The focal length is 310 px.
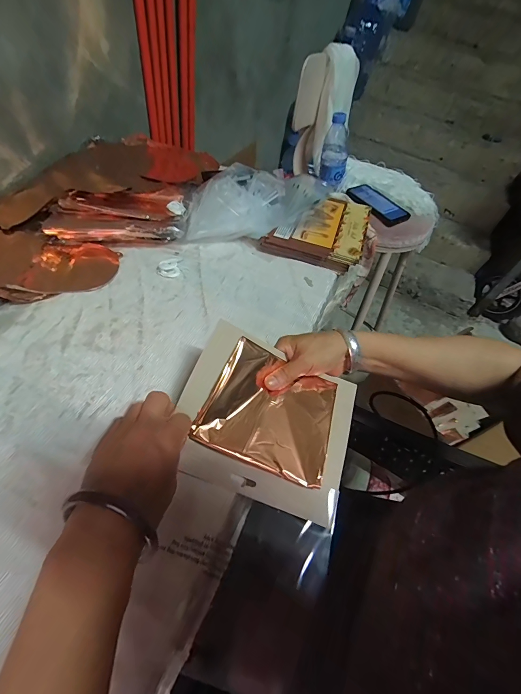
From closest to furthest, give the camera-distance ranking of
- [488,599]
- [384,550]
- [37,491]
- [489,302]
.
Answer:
[488,599], [384,550], [37,491], [489,302]

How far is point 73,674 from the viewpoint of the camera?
6.27 inches

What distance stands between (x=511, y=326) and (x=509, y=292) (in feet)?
0.70

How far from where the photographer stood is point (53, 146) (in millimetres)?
602

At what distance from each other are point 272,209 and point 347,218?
149mm

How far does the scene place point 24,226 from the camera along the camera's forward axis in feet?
1.73

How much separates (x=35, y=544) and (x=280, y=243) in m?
0.51

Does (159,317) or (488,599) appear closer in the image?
(488,599)

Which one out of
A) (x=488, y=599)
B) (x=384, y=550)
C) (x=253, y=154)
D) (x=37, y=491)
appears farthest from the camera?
(x=253, y=154)

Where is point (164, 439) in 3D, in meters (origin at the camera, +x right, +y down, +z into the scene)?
(-0.076, 0.073, 0.251)

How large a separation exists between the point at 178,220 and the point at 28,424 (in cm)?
40.3

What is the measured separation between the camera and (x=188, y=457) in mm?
329

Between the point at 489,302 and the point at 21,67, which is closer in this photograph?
the point at 21,67

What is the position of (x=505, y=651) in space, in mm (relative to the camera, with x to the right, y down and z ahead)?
(137, 170, 178)

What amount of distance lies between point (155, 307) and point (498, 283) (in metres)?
1.70

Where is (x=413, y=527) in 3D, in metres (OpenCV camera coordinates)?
(0.123, 0.145, 0.253)

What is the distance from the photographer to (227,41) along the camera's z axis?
1000mm

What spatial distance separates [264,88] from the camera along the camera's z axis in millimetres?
1182

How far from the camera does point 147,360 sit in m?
0.42

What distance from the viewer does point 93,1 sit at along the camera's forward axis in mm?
571

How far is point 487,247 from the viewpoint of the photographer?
60.65 inches

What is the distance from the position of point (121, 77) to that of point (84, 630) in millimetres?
943

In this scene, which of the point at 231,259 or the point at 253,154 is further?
the point at 253,154
